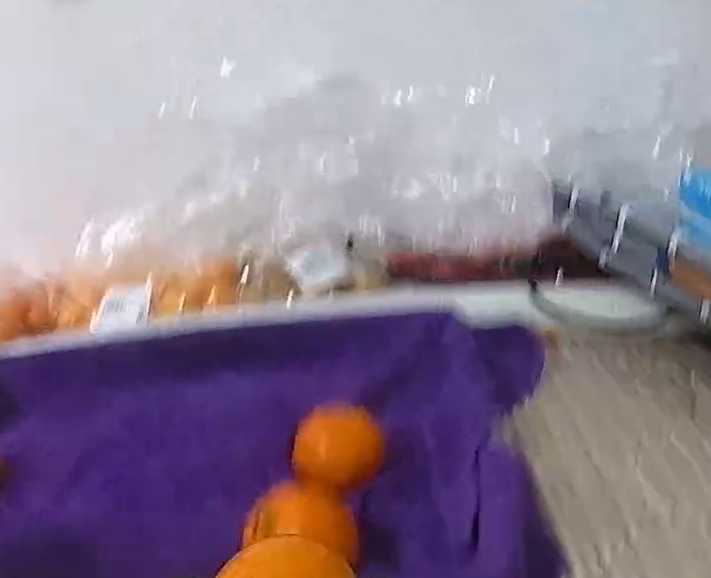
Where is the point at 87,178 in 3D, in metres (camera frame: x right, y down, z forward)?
(-0.239, -0.112, 0.504)

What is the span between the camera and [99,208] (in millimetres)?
511

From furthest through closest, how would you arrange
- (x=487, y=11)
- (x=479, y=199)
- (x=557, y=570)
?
(x=487, y=11), (x=479, y=199), (x=557, y=570)

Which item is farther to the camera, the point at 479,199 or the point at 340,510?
the point at 479,199

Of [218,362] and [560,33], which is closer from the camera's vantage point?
[218,362]

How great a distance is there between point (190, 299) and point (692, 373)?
1.141 feet

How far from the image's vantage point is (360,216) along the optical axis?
433mm

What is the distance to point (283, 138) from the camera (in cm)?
49.1

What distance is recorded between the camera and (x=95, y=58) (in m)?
0.47

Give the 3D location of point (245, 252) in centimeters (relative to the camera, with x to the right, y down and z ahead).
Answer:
(-8.6, -3.0, 46.8)

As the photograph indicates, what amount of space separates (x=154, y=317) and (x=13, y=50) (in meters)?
0.30

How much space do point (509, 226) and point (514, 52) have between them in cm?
20.1

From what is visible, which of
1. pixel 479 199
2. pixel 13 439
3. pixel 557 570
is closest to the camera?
pixel 557 570

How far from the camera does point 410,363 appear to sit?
1.063 ft

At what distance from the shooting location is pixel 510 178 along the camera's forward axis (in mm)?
431

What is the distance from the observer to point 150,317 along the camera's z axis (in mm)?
420

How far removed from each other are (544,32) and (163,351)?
1.384 feet

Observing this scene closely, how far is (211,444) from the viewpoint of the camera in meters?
0.30

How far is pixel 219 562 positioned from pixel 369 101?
38.6 cm

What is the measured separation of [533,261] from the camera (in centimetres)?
41.1

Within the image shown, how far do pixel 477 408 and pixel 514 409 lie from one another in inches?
2.60

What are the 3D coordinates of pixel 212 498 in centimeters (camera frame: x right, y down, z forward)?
(-6.6, 9.6, 25.7)

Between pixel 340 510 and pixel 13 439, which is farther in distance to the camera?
pixel 13 439
